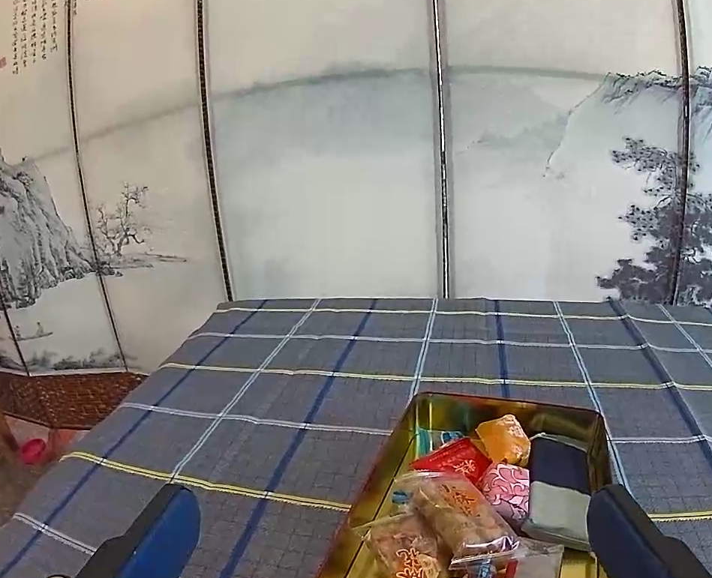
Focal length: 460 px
[request] Say the depth of the point at (316,477). Give it in centimeters. Answer in JSON.
[reply] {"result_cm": 38.7}
[request] What distance is the point at (557,506) from the camera at? Give it in centimeters. Answer in JSON.
[reply] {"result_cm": 29.2}
[request] Which lies at a shorter distance from the camera: the point at (319,74) or the point at (437,488)? Answer in JSON.
[reply] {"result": "point at (437,488)"}
